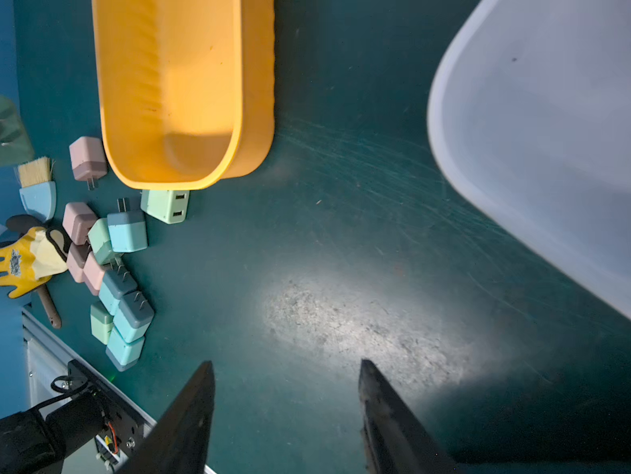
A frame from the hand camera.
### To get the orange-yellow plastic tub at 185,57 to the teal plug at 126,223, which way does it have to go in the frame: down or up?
down

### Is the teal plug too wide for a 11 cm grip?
No

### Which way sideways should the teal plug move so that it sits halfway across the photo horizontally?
right

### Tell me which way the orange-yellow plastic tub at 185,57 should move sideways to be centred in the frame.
right

